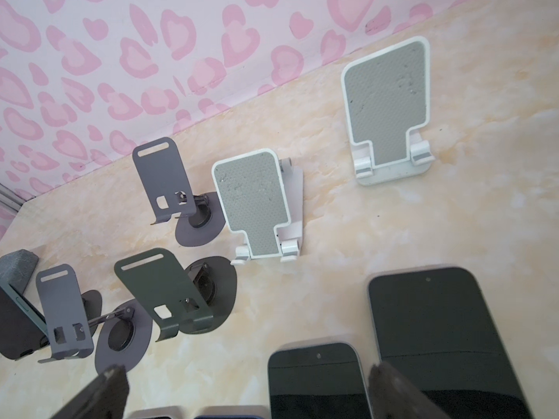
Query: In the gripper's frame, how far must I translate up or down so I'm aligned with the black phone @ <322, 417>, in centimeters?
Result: 10 cm down
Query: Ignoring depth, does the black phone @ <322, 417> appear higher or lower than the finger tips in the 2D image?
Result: lower
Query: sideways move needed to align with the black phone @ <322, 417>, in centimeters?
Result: 5 cm right
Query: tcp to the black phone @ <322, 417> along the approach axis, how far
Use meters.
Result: 0.04 m
